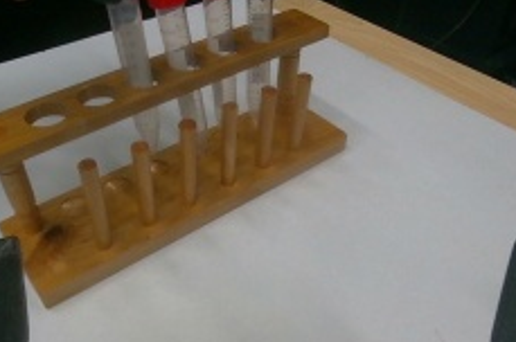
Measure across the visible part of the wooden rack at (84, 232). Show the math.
Actual span ≈ 21.6 cm
Edge pixels: (13, 213), (299, 74)
Span in the image = √((299 - 13)² + (213 - 74)²) = 318 px
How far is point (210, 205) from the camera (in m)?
0.310
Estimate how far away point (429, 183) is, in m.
0.342
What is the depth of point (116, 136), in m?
0.390
